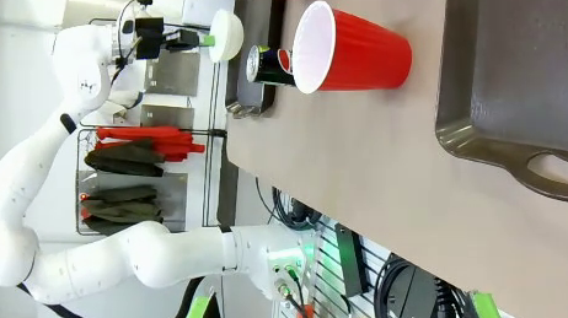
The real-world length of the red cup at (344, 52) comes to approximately 13 cm.
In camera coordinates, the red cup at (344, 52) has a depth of 42 cm.
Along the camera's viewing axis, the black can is 59 cm out.
